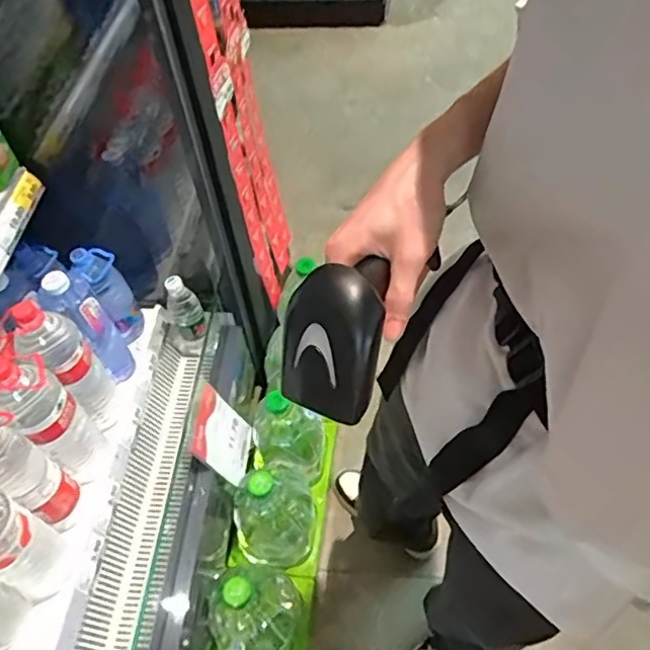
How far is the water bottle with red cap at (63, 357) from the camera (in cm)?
99.2
